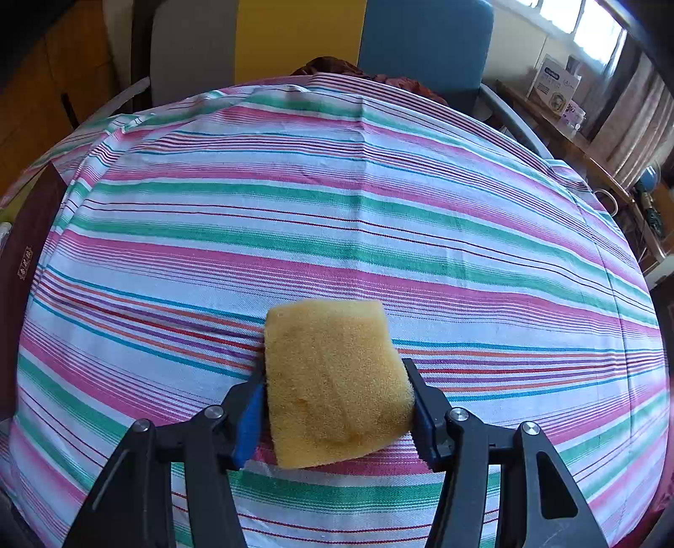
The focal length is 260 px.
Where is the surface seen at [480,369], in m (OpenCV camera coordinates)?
(0.083, 0.043, 0.128)

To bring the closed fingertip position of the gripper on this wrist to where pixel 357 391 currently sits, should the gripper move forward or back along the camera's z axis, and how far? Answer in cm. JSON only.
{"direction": "back", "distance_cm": 3.8}

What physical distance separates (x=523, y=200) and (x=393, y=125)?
0.162 metres

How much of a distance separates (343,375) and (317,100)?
26.8cm

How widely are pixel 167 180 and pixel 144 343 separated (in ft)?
0.467

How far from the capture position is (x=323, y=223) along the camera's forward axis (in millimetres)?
163

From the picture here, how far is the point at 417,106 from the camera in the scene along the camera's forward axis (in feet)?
0.818

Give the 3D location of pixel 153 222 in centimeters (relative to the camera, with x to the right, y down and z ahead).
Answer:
(-13.4, -5.3, 15.1)

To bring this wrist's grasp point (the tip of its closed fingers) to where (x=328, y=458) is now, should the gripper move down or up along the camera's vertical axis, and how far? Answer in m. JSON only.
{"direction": "down", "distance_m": 0.027}

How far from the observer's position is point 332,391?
0.302ft

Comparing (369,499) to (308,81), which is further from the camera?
(308,81)

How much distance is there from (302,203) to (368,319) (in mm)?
103

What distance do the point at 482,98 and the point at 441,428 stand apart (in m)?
0.853

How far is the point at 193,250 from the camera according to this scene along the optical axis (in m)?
0.144

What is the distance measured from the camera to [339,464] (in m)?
0.100

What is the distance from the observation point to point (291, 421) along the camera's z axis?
0.089 m

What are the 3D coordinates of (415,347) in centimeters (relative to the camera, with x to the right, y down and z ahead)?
(4.2, 2.8, 13.1)

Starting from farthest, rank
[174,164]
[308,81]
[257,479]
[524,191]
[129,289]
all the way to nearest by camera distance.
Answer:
[308,81], [524,191], [174,164], [129,289], [257,479]

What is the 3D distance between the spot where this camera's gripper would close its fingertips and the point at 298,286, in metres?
0.048

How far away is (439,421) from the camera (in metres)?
0.074

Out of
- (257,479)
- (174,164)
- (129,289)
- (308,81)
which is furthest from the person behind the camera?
(308,81)

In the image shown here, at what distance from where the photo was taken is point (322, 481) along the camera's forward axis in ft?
0.314

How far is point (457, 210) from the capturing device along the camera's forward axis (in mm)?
184

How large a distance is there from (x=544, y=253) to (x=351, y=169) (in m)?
0.189

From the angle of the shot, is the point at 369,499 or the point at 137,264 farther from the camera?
the point at 137,264

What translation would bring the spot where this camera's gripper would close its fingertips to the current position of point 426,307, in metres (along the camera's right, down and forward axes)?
(0.051, -0.029, 0.014)

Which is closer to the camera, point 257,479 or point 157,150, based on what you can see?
point 257,479
